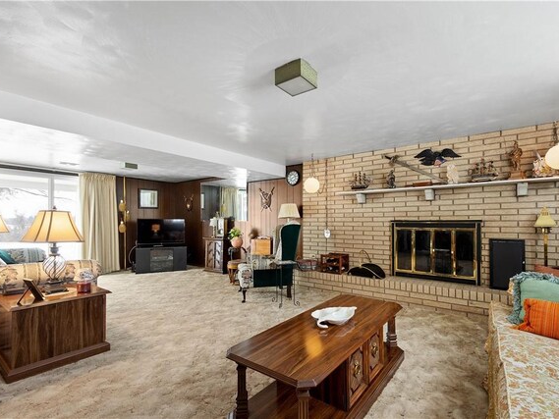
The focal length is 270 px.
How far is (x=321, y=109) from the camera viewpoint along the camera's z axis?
2.74 m

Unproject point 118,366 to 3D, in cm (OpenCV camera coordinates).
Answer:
(-130, 127, 224)

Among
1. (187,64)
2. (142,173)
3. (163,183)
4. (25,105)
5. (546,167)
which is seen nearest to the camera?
(187,64)

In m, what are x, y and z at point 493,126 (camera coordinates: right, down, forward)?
(2.55, -0.99, 3.23)

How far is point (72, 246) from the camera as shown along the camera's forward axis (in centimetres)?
588

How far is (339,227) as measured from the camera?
15.8 feet

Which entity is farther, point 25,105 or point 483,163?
point 483,163

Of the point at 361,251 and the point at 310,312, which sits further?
the point at 361,251

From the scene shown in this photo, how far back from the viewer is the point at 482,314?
3261mm

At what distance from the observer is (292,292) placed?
436 centimetres

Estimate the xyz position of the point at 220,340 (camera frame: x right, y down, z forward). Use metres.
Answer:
(-0.57, 1.27, 2.69)

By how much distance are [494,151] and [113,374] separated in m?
4.68

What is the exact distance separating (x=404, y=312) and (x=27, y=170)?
6.88 m

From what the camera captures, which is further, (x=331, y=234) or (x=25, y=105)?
(x=331, y=234)

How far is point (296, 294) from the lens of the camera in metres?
4.29

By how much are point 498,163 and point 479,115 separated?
947 millimetres

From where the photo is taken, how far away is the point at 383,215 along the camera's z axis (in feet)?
14.2

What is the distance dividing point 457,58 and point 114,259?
6.96 meters

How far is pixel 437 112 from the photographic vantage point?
2.81 meters

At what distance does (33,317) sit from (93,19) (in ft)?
7.15

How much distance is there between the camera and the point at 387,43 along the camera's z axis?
5.59 feet

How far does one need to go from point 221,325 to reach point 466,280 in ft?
10.5

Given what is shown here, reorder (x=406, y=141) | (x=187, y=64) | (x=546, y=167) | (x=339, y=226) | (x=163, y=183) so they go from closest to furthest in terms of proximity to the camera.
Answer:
1. (x=187, y=64)
2. (x=546, y=167)
3. (x=406, y=141)
4. (x=339, y=226)
5. (x=163, y=183)
